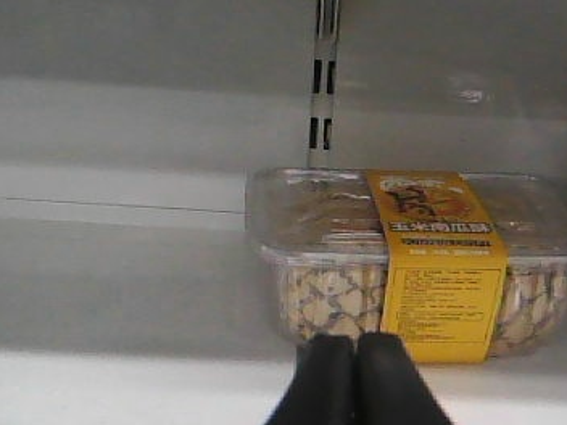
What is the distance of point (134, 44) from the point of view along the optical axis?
25.92 inches

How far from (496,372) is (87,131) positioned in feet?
1.293

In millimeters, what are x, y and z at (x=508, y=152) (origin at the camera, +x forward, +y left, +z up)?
(666, -193, 52)

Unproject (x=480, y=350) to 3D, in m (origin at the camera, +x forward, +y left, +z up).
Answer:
(0.507, -0.128, -0.089)

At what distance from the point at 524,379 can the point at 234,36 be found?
34.9 centimetres

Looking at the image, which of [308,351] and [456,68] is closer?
[308,351]

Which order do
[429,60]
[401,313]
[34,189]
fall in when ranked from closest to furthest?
1. [401,313]
2. [429,60]
3. [34,189]

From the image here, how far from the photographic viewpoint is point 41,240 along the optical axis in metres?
0.684

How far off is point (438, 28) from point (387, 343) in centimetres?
55.5

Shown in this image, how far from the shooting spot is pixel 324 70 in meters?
0.656

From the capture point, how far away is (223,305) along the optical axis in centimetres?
59.1

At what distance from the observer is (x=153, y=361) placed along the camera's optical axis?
524 mm

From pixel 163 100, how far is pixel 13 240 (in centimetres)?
16.9

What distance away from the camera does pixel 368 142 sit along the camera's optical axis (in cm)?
67.4

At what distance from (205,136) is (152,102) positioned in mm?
52

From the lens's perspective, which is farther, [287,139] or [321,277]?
[287,139]

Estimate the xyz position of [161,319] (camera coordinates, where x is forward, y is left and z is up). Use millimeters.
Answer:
(573, 85, -76)

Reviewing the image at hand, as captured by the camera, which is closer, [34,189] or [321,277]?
[321,277]

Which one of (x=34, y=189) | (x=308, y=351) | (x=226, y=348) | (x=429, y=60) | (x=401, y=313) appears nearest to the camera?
(x=308, y=351)

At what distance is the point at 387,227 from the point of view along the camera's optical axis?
0.493 metres

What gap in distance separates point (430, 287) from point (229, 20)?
0.292 metres

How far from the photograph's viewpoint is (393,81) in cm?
65.1

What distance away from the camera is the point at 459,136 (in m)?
0.664
